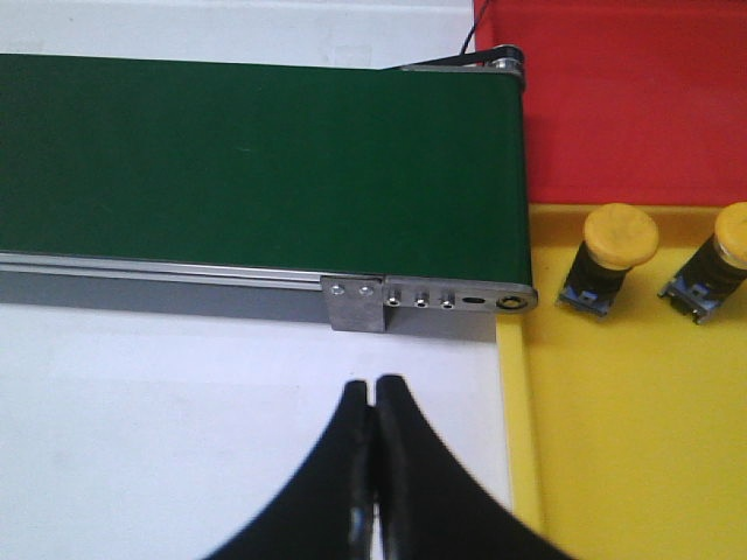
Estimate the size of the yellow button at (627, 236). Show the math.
Real size ~ 3.7 cm
Edge pixels: (584, 236), (657, 236)
Apparent size = 657 - 584 = 73 px
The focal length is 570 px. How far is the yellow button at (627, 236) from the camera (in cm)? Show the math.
Depth = focal length * real size / apparent size = 570 * 3.7 / 73 = 28.9 cm
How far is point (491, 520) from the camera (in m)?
0.07
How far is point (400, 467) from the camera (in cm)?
8.0
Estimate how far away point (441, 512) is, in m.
0.07
